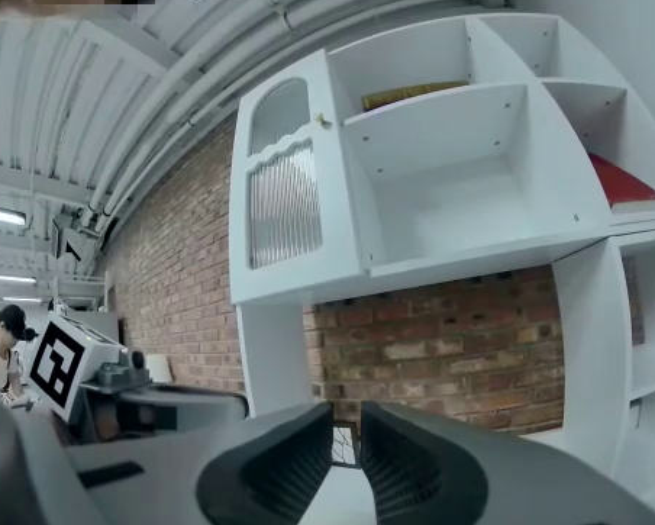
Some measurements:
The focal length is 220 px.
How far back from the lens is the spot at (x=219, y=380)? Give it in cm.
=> 88.6 cm
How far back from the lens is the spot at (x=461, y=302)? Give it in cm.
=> 51.8 cm
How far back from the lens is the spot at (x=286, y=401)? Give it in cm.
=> 49.0 cm
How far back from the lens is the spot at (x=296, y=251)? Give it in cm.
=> 40.7 cm
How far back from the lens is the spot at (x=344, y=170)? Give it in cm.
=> 38.4 cm
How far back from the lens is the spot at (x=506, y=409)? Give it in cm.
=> 39.1 cm
